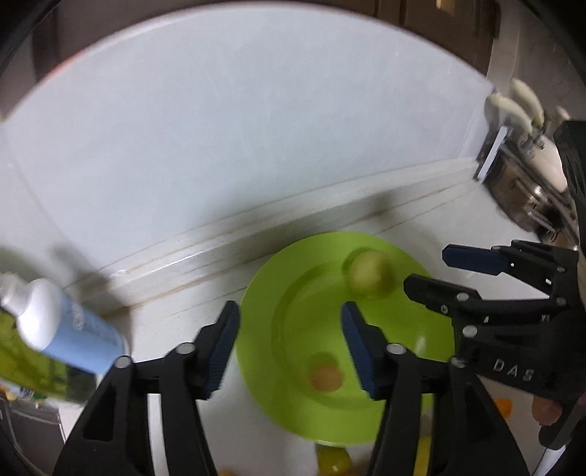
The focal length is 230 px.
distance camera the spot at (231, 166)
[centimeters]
17.4 cm, roughly.
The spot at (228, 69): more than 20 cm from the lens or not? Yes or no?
No.
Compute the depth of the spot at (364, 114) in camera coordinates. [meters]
0.186 m from the camera.
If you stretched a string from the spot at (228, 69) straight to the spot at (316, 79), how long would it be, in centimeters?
Straight line: 7.0 cm.
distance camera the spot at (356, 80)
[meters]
Estimated at 0.151 m.
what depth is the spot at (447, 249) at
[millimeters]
The depth is 153 mm.
